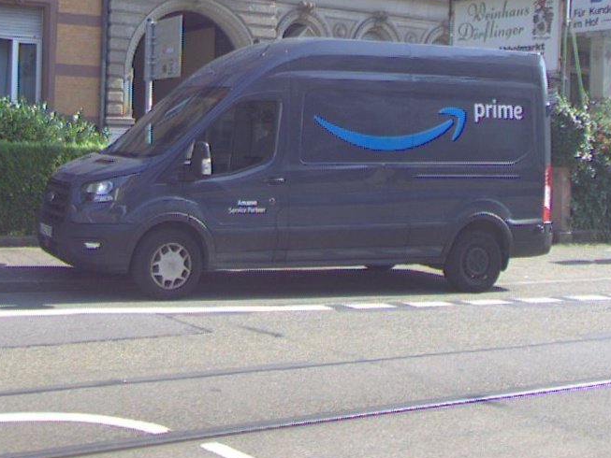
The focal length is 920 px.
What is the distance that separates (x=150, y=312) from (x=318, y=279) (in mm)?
3105

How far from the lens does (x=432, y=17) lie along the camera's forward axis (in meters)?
23.3

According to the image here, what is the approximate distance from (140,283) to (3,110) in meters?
7.40

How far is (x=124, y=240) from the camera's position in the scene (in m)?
8.75

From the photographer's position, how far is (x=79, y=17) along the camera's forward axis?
17499 mm

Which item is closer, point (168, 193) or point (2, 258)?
point (168, 193)

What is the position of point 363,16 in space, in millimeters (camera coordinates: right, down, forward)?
(1303, -4787, 21900)

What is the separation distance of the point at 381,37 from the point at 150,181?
1455 cm

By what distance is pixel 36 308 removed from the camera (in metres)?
7.91

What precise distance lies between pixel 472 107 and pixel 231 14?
32.9ft

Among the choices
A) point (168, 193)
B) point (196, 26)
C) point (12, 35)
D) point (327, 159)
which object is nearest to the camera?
point (168, 193)

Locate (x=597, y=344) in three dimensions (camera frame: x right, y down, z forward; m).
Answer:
(2.26, 0.86, 8.00)

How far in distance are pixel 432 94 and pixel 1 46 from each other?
399 inches

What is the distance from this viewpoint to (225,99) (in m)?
9.24

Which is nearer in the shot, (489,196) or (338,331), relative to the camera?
(338,331)

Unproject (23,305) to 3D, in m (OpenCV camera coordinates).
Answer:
(-2.47, 0.66, 7.89)

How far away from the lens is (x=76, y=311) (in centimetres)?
774

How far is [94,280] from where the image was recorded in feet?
31.4

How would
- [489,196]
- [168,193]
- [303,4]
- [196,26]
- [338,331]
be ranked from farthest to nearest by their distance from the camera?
[196,26], [303,4], [489,196], [168,193], [338,331]

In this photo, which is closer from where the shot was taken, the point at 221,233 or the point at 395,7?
the point at 221,233

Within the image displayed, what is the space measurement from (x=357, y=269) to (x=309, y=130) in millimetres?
2754

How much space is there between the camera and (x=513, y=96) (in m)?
11.1

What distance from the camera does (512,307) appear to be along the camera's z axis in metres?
9.37
